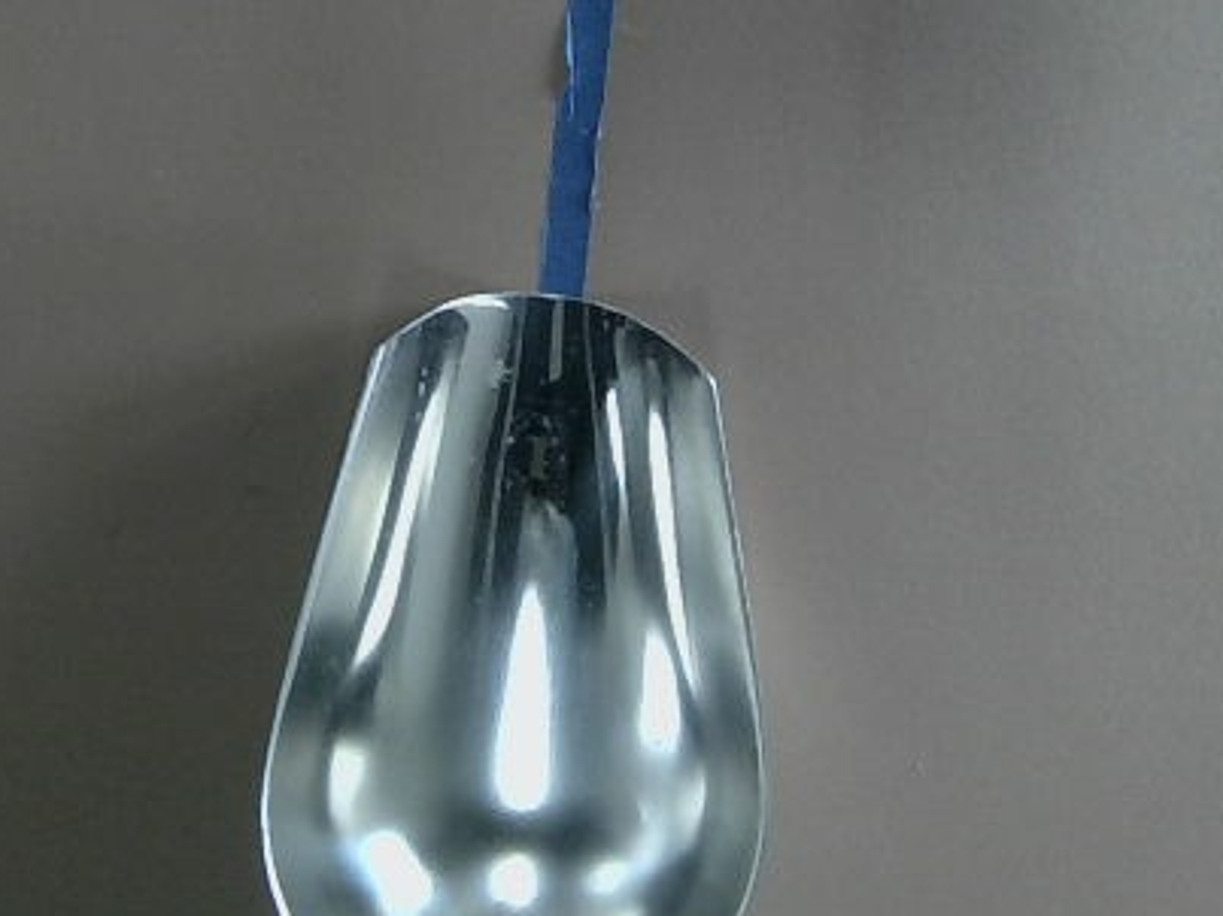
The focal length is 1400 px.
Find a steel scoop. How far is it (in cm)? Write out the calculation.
Position in the image: (511, 802)
Edges: (289, 668), (751, 668)
Apparent span = 751 - 289 = 462 px
Real span ~ 9.4 cm
Depth = focal length * real span / apparent span = 1400 * 9.4 / 462 = 28.5 cm
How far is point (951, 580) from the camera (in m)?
0.313
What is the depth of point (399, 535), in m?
0.285
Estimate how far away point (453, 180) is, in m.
0.307
